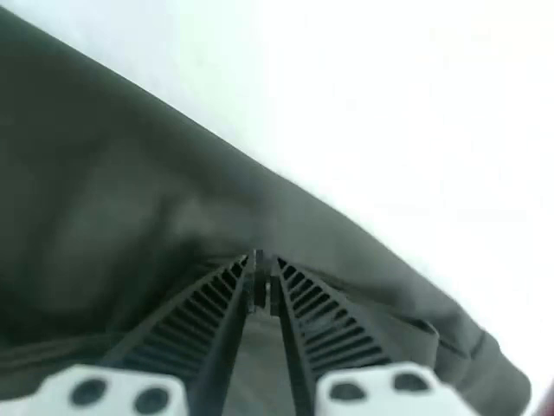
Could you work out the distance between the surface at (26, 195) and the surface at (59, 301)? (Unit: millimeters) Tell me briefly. Somewhere around 43mm.
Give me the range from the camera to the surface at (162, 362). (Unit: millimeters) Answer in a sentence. It's roughly 83mm from the lens.
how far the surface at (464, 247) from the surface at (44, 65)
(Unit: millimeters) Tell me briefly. Approximately 182mm.
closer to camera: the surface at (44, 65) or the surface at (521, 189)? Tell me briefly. The surface at (44, 65), by the look of it.
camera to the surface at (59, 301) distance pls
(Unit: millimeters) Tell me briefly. About 153mm from the camera.
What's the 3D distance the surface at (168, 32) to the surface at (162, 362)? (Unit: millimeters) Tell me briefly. About 122mm.
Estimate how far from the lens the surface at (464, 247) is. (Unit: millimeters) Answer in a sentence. That's 169mm.
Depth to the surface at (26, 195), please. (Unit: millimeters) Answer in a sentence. It's 148mm away.
